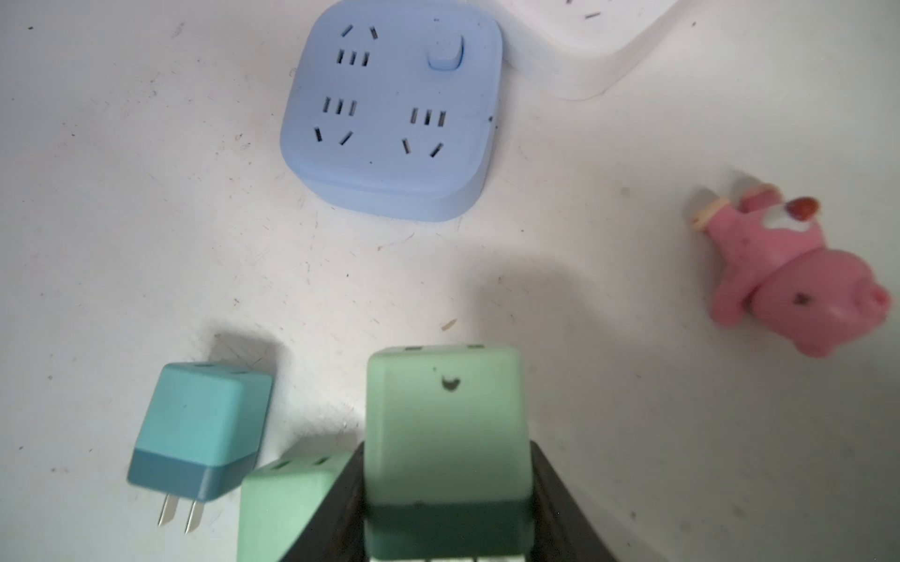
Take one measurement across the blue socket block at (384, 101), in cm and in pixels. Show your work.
Physical span ≈ 9.7 cm
Opposite edges: (293, 85), (494, 122)
Span in pixels = √((494 - 293)² + (122 - 85)²) = 204 px
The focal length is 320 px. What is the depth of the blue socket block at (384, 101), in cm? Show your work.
Distance from the camera = focal length × physical span / span in pixels = 320 × 9.7 / 204 = 15.2 cm
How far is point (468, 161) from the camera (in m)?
0.135
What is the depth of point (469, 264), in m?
0.157
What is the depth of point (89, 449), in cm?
15.7
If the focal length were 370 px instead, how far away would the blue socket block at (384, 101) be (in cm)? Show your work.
Distance from the camera = focal length × physical span / span in pixels = 370 × 9.7 / 204 = 17.6 cm
